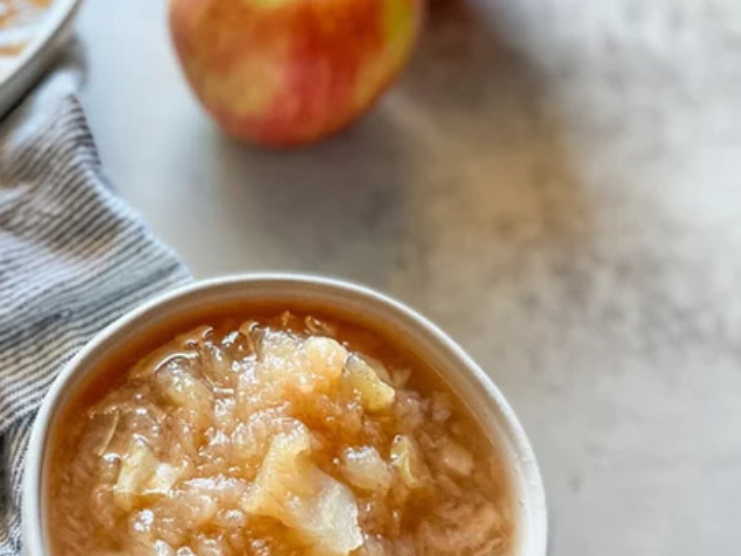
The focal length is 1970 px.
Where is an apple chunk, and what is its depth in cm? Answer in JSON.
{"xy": [304, 497], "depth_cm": 41.9}
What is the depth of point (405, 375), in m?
0.45
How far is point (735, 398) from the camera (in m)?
0.52
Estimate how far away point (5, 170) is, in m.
0.52
